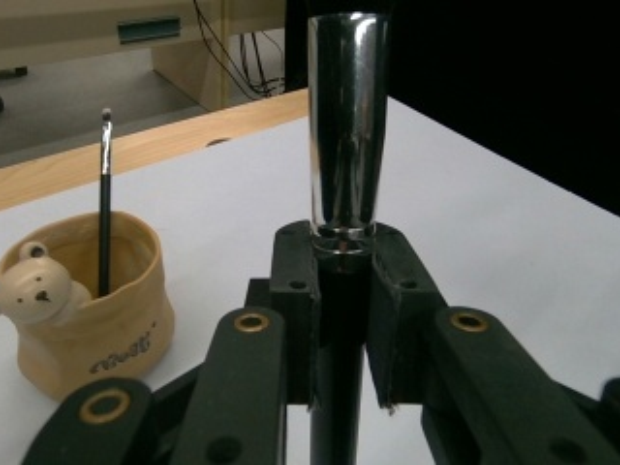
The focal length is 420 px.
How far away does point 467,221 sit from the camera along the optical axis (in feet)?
1.323

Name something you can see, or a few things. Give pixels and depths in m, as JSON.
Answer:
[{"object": "tan bear-shaped pot", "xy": [90, 310], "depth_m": 0.190}, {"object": "thin black brush", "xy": [105, 202], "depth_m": 0.229}, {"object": "black-handled brush", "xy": [338, 378], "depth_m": 0.096}]

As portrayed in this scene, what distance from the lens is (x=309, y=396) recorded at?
8.1 cm

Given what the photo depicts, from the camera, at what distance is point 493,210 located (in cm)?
42.3

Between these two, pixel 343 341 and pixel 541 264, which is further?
pixel 541 264

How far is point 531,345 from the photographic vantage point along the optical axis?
0.994ft

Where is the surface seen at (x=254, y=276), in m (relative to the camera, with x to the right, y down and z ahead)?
(-0.042, 0.033, 0.316)

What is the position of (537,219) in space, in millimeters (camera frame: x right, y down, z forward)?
(223, -12, 419)

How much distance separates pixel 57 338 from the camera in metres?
0.190

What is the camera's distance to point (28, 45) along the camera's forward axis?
1.155 meters

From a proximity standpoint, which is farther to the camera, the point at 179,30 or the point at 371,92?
the point at 179,30

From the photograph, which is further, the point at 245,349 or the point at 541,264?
the point at 541,264

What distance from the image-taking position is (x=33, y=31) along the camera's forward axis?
114.5cm

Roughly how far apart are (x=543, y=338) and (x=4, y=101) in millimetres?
1998

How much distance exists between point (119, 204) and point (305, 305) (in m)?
0.324

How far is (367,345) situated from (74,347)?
0.540ft

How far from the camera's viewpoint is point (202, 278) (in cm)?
30.8

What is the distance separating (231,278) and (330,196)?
236 mm
